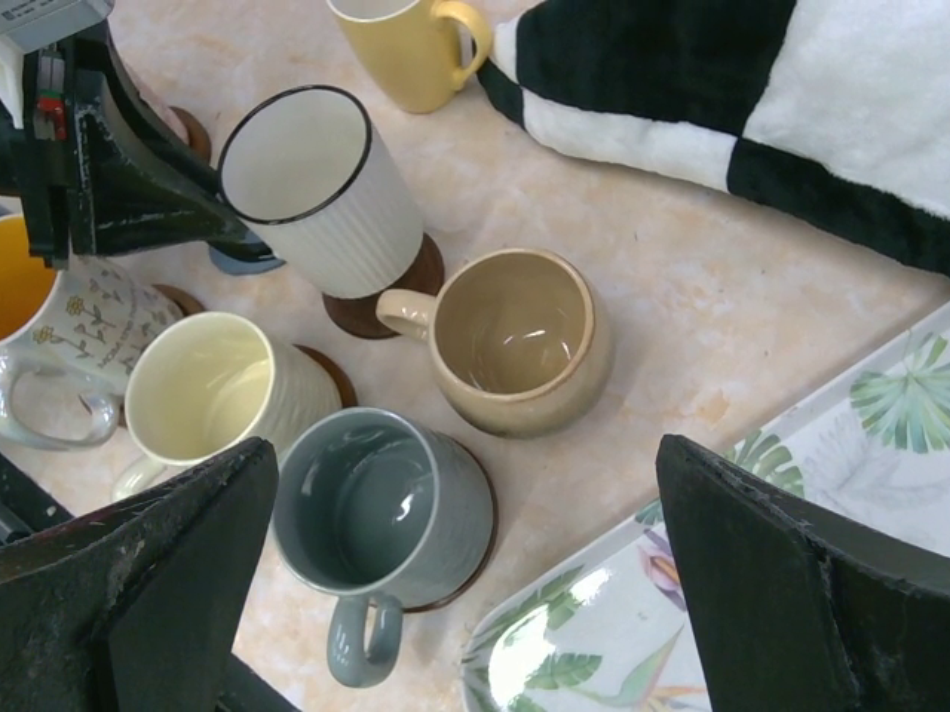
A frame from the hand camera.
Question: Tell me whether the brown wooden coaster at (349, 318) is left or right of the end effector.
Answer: left

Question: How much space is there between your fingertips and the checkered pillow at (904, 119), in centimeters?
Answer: 28.4

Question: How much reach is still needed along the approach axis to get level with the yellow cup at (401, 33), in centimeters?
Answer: 35.1

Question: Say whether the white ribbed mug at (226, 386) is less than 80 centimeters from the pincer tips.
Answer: Yes.

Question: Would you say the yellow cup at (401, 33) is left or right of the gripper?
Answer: left

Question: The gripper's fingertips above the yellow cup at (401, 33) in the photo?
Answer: No.

